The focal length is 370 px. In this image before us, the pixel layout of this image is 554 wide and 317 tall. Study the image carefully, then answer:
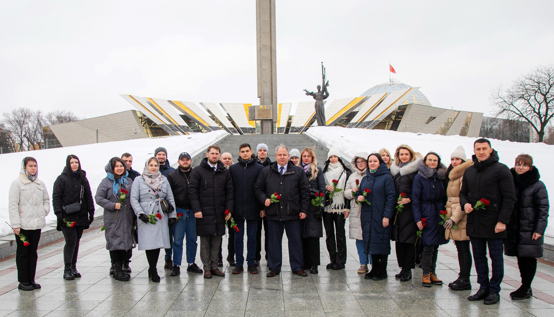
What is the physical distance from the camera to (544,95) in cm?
1980

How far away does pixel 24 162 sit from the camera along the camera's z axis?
3.66m

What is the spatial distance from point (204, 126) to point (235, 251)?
30.6m

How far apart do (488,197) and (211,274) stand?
2795 mm

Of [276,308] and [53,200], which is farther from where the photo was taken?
[53,200]

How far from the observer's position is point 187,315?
9.33 ft

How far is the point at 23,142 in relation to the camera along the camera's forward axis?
3831cm

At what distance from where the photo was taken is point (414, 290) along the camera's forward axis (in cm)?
342

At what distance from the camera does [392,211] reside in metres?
3.76

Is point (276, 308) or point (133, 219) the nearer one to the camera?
point (276, 308)

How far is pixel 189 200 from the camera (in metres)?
4.01

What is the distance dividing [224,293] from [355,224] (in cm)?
161

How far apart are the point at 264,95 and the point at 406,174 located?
18.9 meters

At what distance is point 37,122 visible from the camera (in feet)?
129

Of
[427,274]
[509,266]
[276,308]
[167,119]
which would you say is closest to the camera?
[276,308]

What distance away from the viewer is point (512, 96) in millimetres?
20750

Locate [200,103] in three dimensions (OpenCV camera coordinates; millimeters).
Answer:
(-7622, -5518, 36688)

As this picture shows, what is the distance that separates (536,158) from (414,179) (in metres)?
7.24

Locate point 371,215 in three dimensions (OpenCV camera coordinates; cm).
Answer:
(100, 60, 388)

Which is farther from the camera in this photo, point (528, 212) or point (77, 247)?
point (77, 247)

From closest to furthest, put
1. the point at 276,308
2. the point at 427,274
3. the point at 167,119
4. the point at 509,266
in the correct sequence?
the point at 276,308
the point at 427,274
the point at 509,266
the point at 167,119

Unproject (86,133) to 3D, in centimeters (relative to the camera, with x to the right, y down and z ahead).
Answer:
(-1864, -244, 3581)

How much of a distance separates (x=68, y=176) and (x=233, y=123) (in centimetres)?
3269
